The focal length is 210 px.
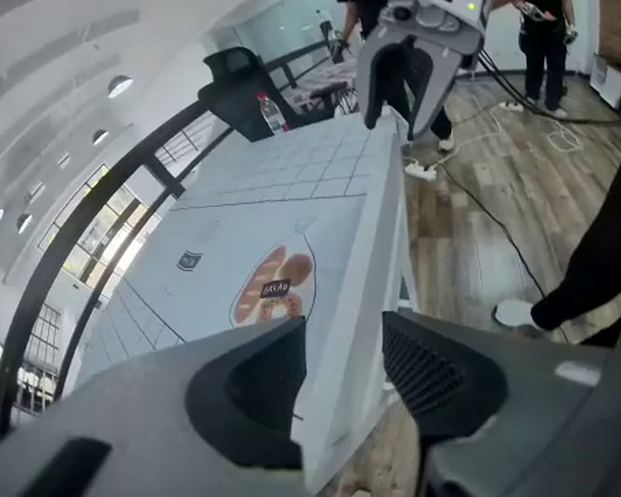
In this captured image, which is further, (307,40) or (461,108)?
(307,40)

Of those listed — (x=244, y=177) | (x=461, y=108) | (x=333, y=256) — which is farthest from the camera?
(x=461, y=108)

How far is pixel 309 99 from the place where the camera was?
41.95 inches

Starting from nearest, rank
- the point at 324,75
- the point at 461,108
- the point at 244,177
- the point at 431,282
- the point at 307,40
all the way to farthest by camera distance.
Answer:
the point at 244,177 → the point at 431,282 → the point at 324,75 → the point at 461,108 → the point at 307,40

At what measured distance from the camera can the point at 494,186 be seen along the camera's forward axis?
0.935 m

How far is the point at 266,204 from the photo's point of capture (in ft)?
1.424

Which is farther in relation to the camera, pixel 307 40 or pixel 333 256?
pixel 307 40

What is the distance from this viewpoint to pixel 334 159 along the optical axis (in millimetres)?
419

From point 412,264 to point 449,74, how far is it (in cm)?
97.2

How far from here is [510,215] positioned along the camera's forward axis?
806mm

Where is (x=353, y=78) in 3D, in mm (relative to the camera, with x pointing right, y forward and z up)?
(220, 912, 949)

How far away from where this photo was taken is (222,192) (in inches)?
23.32

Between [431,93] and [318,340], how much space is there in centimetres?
27.9

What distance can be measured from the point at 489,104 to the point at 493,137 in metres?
0.690

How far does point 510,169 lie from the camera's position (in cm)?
92.2

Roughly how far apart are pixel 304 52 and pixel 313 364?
2420mm

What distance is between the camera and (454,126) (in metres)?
1.369

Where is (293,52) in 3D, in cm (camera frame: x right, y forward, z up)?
(-21.5, 139.5, 175.0)

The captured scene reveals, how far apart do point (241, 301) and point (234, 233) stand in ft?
0.553

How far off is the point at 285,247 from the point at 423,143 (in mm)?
1709

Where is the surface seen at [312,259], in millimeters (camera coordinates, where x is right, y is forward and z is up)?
(3, 292, -16)

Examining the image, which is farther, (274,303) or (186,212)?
(186,212)

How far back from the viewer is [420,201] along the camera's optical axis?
1.154 metres
